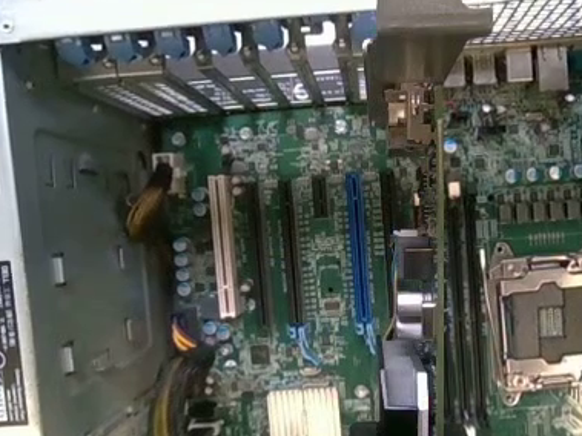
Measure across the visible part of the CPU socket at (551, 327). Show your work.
Real size ≈ 8.1 cm
Edges: (547, 257), (556, 387)
Size in the image = √((556 − 547)² + (387 − 257)²) = 130 px
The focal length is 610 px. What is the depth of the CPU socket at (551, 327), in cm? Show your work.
Depth = focal length × real size ÷ size in the image = 610 × 8.1 ÷ 130 = 38.0 cm
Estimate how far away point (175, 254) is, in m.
0.371
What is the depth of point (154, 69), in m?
0.261
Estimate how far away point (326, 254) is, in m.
0.373
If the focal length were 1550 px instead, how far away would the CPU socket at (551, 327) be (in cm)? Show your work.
Depth = focal length × real size ÷ size in the image = 1550 × 8.1 ÷ 130 = 96.6 cm
